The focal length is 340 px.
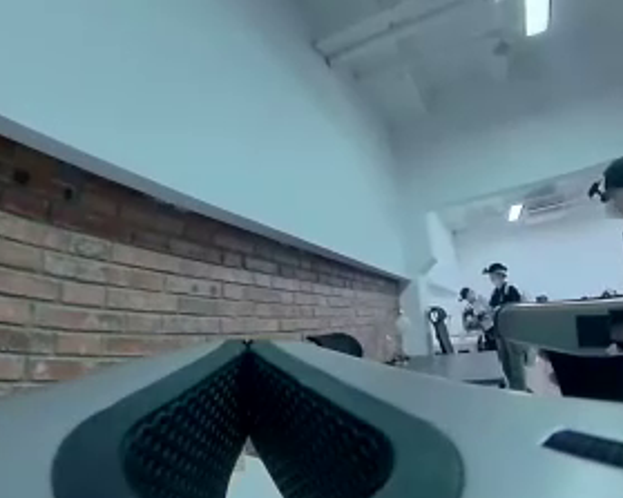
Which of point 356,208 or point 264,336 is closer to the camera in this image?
point 264,336

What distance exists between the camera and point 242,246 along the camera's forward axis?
130.3 centimetres

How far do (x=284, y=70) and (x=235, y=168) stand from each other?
811 mm

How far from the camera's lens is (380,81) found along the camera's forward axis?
9.958ft

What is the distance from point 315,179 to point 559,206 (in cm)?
465.6

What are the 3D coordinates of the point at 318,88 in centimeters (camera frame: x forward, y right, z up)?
(196.1, 6.3, 100.1)

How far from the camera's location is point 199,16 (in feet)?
3.285

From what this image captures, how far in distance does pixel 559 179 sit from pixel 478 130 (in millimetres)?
993

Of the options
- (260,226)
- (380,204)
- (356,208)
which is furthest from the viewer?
(380,204)

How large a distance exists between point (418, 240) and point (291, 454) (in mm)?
3664

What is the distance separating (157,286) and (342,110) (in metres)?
1.938

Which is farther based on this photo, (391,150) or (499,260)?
(499,260)

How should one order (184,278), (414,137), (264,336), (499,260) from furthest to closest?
(499,260), (414,137), (264,336), (184,278)

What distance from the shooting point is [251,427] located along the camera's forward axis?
0.374ft

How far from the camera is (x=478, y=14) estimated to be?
2267 mm

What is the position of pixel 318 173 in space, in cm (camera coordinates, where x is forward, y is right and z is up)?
(173.0, 4.0, 39.2)

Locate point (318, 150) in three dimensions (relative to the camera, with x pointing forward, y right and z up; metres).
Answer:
(1.793, 0.044, 0.532)

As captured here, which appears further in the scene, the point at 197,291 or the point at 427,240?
the point at 427,240

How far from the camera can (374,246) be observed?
7.920 ft

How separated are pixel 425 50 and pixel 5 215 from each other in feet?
10.564

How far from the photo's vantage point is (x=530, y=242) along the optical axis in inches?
185.79

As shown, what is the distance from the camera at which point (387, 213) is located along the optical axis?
9.725 feet

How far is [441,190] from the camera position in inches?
140.67
